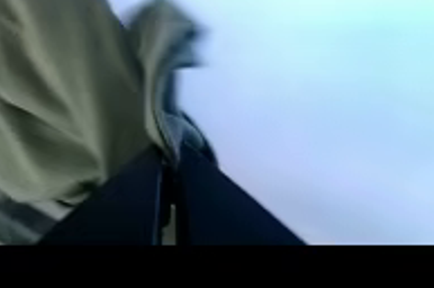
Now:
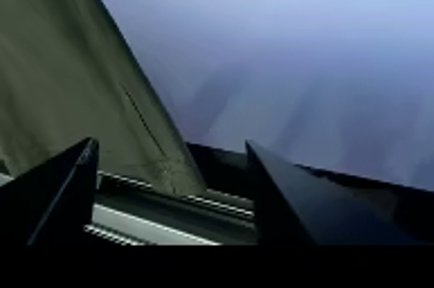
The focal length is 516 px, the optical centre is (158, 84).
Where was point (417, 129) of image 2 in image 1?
out of view
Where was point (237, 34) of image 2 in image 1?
out of view
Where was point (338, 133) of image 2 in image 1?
out of view
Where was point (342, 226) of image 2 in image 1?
on the gripper
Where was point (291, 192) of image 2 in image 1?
on the gripper
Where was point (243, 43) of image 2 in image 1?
out of view
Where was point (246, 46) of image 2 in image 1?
out of view
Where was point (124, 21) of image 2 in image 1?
out of view
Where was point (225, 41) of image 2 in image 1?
out of view
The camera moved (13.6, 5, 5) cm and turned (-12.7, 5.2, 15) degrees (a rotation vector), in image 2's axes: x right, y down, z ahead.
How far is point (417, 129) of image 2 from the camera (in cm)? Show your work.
In image 1: out of view, so can't triangulate
Estimated depth ≈ 19.5 cm
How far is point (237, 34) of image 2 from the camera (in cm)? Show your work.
In image 1: out of view, so can't triangulate
Estimated depth ≈ 21.3 cm
